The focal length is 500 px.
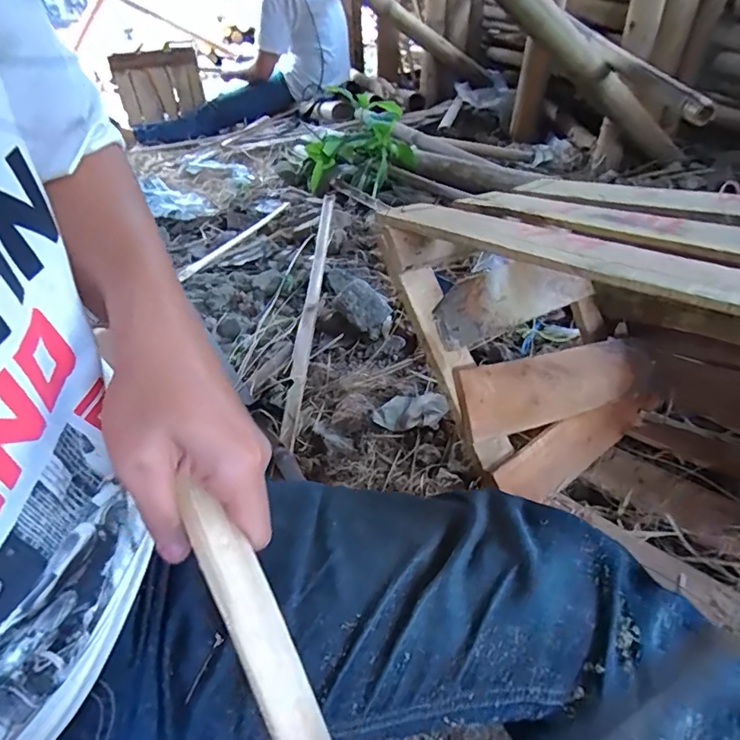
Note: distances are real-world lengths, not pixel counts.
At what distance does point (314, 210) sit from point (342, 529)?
125.6 cm

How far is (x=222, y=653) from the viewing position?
31.0cm

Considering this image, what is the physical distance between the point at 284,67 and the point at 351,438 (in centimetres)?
222.2

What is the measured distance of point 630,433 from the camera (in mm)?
661

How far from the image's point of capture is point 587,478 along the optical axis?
60.0 centimetres

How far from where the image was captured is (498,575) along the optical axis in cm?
32.3

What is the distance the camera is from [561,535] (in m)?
0.343

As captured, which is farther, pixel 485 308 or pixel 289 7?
pixel 289 7

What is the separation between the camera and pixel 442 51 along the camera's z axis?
5.967 ft

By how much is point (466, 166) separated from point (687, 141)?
537 millimetres

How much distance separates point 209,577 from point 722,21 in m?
1.773

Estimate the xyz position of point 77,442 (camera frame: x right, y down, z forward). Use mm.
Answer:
(-162, 40, 275)

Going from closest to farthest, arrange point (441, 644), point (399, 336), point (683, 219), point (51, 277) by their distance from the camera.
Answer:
point (51, 277) → point (441, 644) → point (683, 219) → point (399, 336)

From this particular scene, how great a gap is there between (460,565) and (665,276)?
0.259 m

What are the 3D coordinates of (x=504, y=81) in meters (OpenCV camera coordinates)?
(0.508, -1.087, 1.873)

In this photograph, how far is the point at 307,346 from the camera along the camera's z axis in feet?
2.909

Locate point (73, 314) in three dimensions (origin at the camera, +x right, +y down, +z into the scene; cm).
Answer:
(-16.0, -3.0, 26.7)

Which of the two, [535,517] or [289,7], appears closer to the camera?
[535,517]

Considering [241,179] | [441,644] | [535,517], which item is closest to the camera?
[441,644]

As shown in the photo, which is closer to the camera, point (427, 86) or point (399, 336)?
point (399, 336)

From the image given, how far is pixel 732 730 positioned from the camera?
0.294 m

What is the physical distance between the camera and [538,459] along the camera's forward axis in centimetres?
56.5

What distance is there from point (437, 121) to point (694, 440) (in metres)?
1.525
